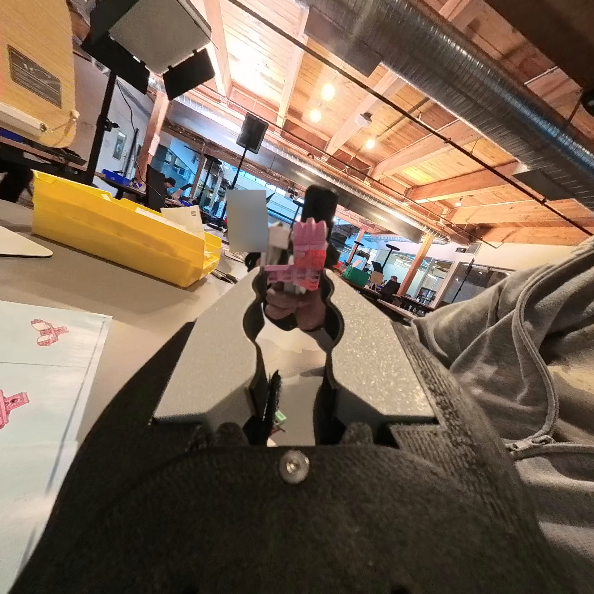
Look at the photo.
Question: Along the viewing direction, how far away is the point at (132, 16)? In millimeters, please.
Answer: 651

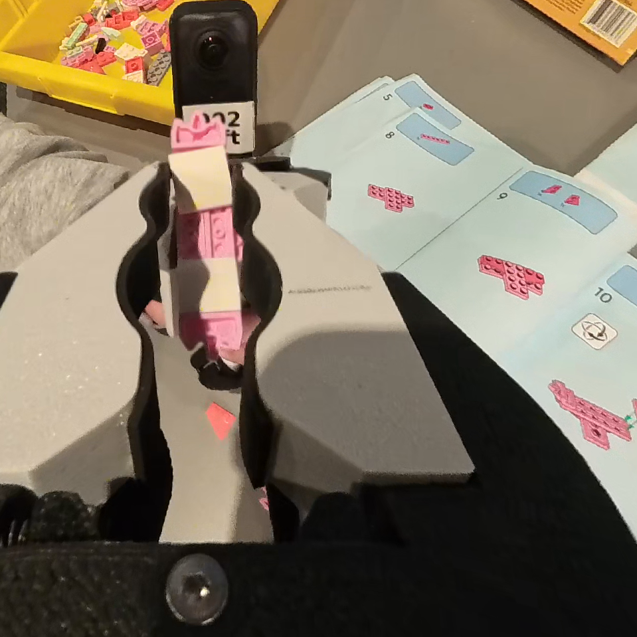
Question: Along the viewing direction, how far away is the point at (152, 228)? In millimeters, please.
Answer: 101

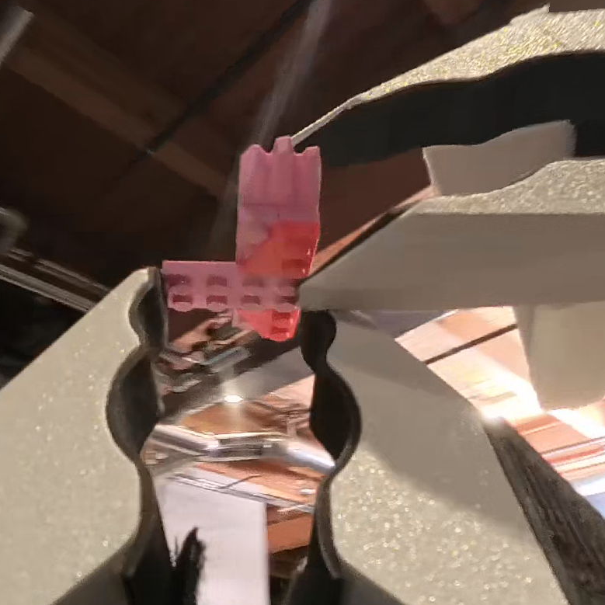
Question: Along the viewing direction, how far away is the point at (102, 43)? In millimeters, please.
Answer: 2706

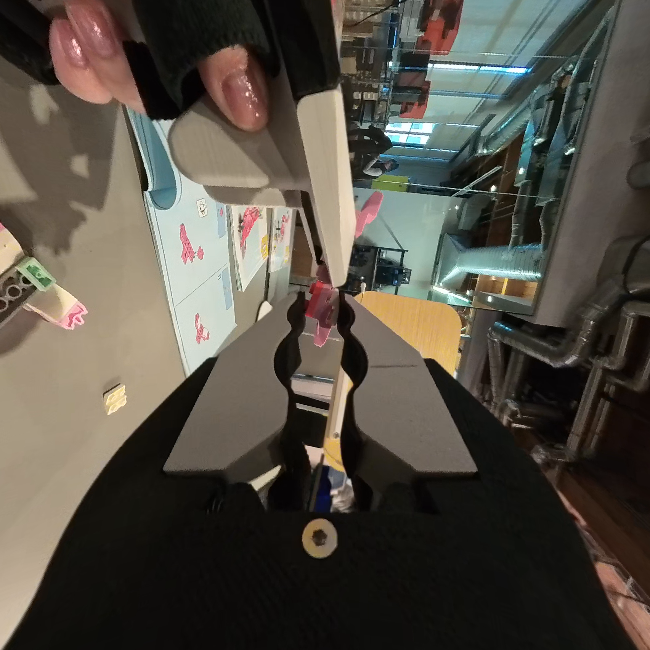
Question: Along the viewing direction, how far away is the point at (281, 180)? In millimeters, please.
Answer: 109

